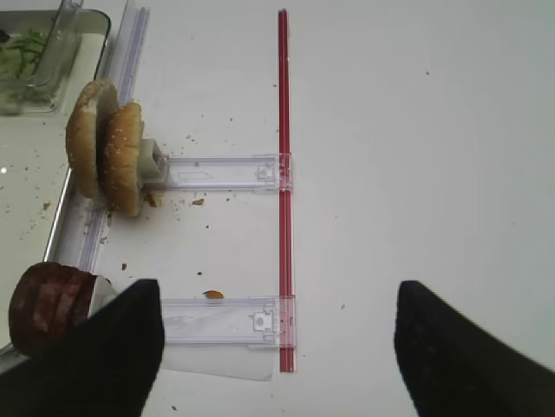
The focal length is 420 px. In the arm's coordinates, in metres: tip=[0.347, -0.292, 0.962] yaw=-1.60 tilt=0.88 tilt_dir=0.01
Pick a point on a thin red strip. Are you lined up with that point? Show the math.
Thin red strip: at (286, 286)
Going straight down, the gripper lands at: (292, 382)
Offset right in the picture ≈ -0.004 m
Offset up in the picture ≈ 0.070 m
Picture right, in the arm's axes = (cos(yaw), sin(yaw)) = (cos(-1.60), sin(-1.60)) = (-0.029, -1.000)
Picture up, in the arm's axes = (-sin(yaw), cos(yaw)) = (1.000, -0.029)
Move = offset right * picture right + offset up * picture up = -0.004 * (-0.029, -1.000) + 0.070 * (1.000, -0.029) = (0.070, 0.002) m
New position = tip + move = (0.347, -0.292) + (0.070, 0.002) = (0.417, -0.290) m
Distance to move = sqrt(0.070^2 + 0.002^2) = 0.070 m
Lined up (within 0.02 m)? 0.070 >= 0.02, so no
